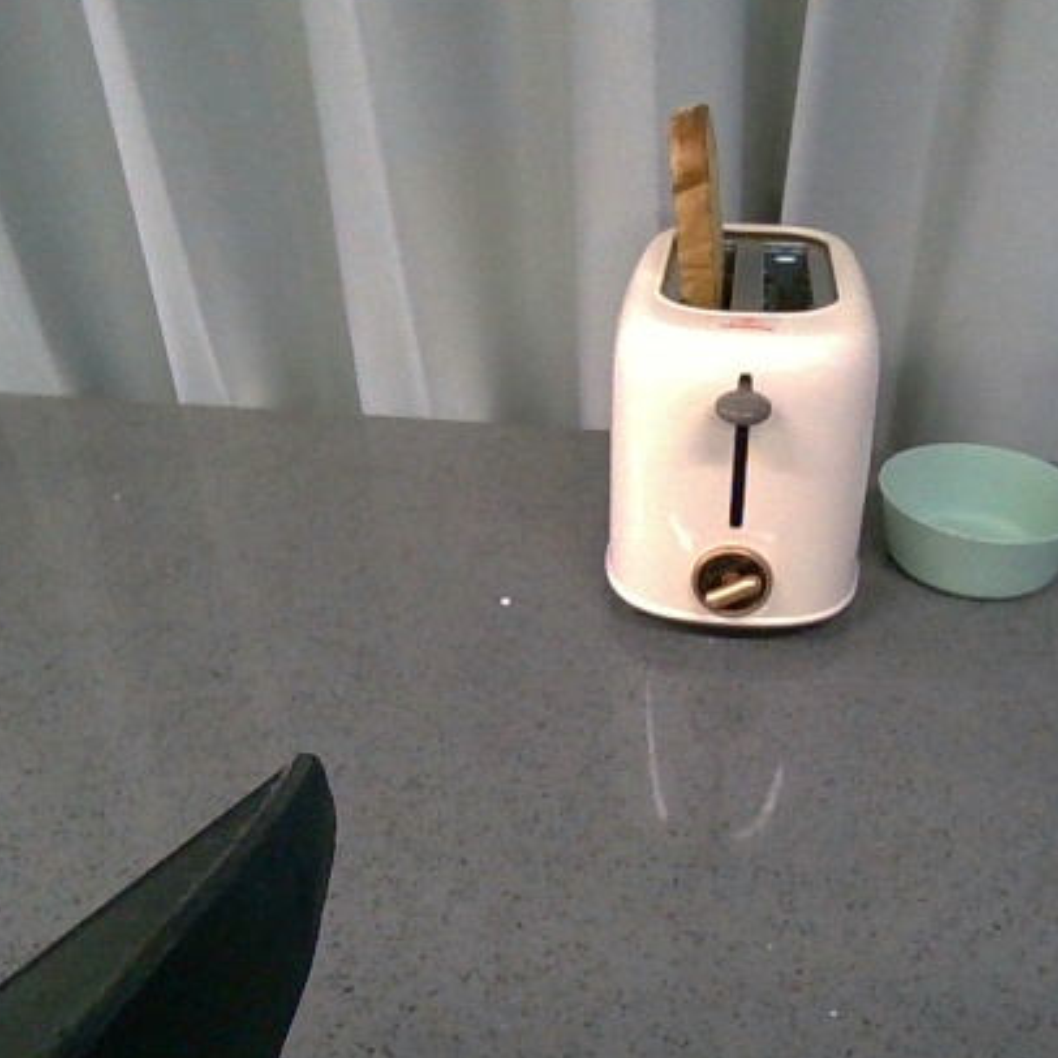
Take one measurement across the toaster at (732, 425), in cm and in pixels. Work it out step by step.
Physical size ≈ 12.2 cm
Endpoints: (613, 419), (871, 432)
Size in the image = sqrt((871 - 613)^2 + (432 - 419)^2) = 258 px
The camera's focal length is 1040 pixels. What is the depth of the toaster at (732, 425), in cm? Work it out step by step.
Depth = focal length * physical size / size in the image = 1040 * 12.2 / 258 = 49.2 cm
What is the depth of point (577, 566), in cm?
60.9
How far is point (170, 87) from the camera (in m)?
0.67
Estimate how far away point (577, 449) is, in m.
0.75
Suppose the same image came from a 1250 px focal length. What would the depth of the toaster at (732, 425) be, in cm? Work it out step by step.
Depth = focal length * physical size / size in the image = 1250 * 12.2 / 258 = 59.1 cm
